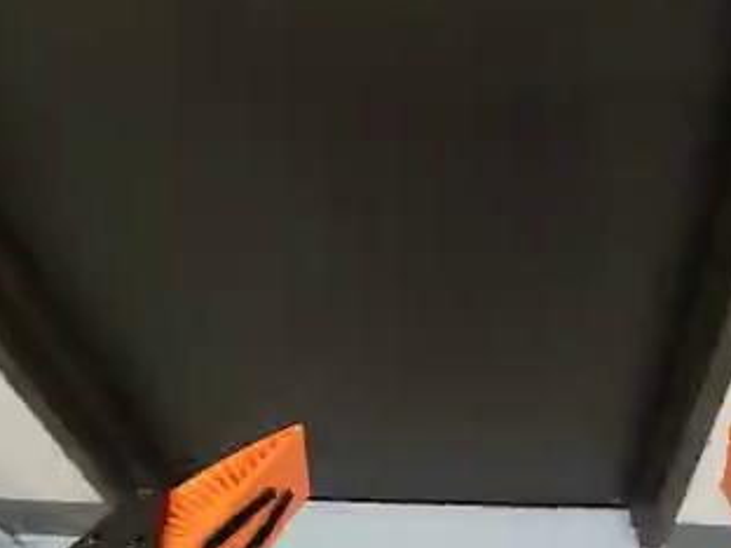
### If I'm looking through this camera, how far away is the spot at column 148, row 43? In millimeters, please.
~692 mm

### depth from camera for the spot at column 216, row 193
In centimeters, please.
~77.3 cm

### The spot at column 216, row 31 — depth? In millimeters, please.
~651 mm

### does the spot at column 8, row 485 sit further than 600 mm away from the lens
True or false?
true

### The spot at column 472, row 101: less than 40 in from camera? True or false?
true

